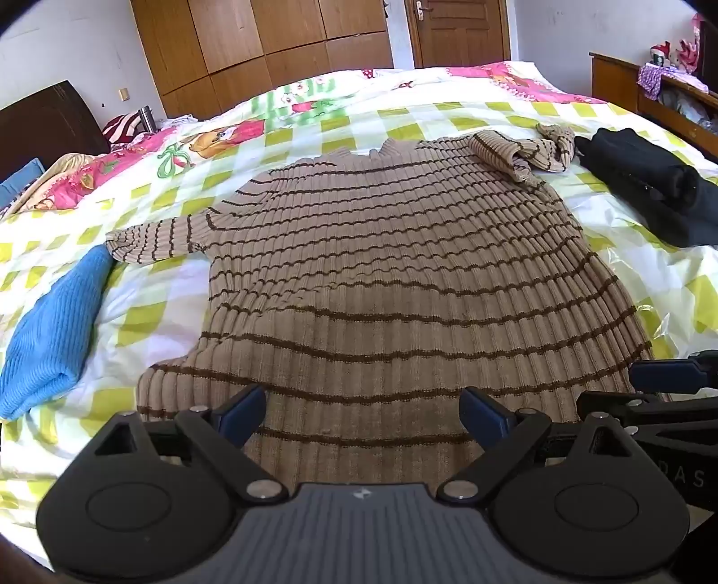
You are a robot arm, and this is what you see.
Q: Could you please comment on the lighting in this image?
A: The scene is brightly and fairly evenly lit.
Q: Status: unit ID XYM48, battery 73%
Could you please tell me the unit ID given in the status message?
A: XYM48
Q: For this image, determine the depth of the tan sweater seen at [382, 251].
A: 0.289m
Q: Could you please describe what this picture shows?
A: A brown striped knit garment is spread out on a bed with a patterned cover, with other clothes on either side and a black gripper in the foreground.
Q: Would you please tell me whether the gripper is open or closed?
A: It is open.
Q: what is distance between the bed seen at [404, 121] and the wooden door seen at [457, 32]
A: 2.575m
